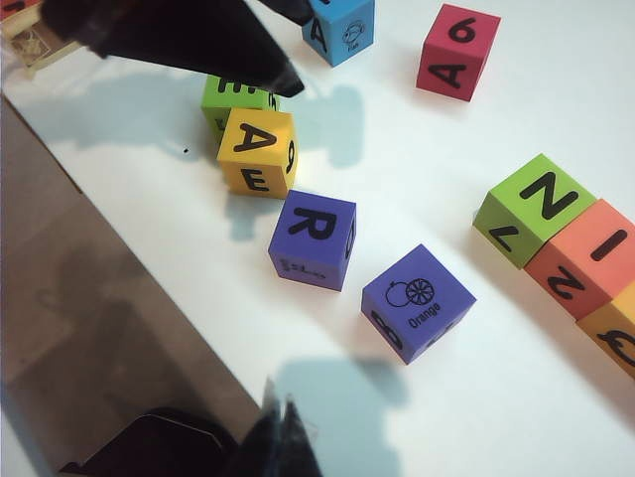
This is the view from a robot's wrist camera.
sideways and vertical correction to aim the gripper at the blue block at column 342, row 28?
right 18 millimetres, then up 29 millimetres
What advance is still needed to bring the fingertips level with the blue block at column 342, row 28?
around 384 millimetres
